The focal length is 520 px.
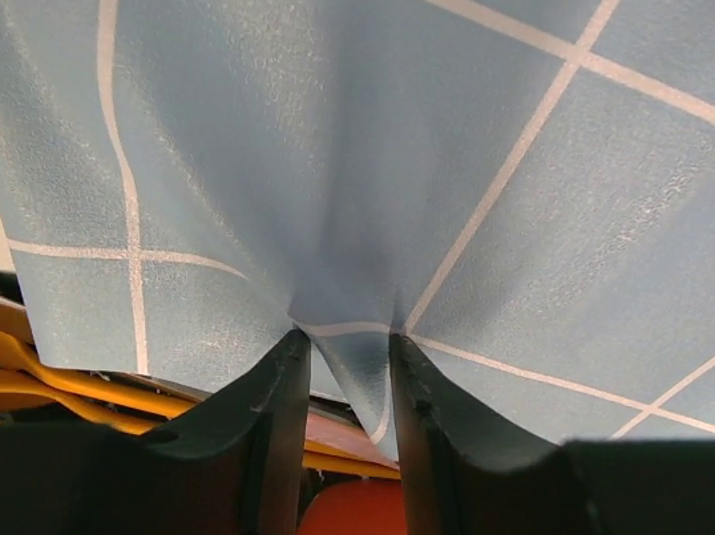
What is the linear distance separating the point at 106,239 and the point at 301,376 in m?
0.062

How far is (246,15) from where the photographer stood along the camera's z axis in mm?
96

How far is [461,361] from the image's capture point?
15.2 centimetres

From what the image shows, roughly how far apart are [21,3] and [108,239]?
0.054 meters

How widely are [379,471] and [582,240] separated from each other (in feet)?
0.393

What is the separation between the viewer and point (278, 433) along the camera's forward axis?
84 mm

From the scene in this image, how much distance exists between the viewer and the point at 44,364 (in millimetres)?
160

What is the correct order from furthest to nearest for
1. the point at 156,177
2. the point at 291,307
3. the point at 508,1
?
the point at 291,307 > the point at 156,177 > the point at 508,1

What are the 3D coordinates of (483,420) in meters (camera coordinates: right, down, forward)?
(0.021, 0.025, 0.085)

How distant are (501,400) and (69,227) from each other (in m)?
0.132

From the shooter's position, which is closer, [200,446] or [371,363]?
[200,446]

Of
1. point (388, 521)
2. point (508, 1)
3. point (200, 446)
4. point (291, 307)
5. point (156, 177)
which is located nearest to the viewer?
point (200, 446)

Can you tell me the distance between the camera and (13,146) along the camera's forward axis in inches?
4.49

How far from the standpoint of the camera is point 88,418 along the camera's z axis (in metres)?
0.175

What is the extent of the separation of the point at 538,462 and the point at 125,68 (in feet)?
0.336

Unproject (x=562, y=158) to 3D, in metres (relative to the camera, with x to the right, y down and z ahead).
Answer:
(0.043, -0.023, 0.110)

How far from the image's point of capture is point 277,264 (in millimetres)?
133

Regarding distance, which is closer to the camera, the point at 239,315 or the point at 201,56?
the point at 201,56

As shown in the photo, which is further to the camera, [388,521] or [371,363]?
[388,521]

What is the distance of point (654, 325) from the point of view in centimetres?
13.7

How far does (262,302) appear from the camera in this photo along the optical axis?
5.58 inches

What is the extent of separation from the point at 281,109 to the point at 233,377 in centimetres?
8.5

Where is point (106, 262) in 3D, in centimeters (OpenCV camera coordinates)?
(-6.5, -0.1, 13.4)
